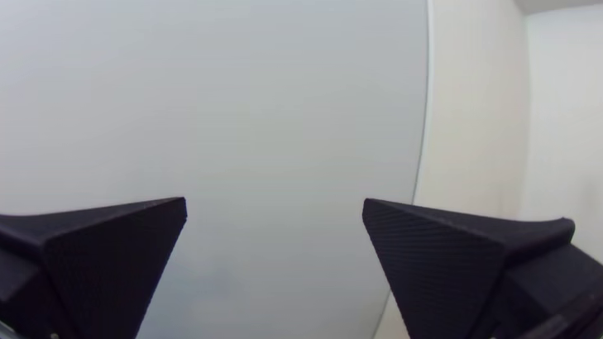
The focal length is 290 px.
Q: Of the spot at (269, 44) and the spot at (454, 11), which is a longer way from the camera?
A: The spot at (454, 11), it's more distant.
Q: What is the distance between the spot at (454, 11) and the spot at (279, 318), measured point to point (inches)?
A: Best guess: 32.4 in.
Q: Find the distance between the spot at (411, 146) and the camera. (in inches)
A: It's 22.9 in away.
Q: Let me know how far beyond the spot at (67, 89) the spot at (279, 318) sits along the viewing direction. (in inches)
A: The spot at (279, 318) sits 8.6 in further back.
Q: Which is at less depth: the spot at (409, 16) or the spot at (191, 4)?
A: Looks like the spot at (191, 4).
